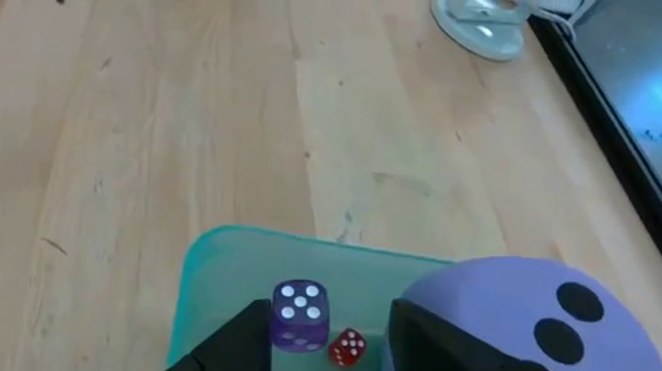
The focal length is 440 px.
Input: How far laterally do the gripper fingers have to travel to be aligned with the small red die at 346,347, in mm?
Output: Estimate: 16 mm to the right.
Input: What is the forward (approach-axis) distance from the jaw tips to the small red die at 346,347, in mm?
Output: 71 mm in the pointing direction.
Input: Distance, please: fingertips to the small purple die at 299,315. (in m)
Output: approx 0.012 m
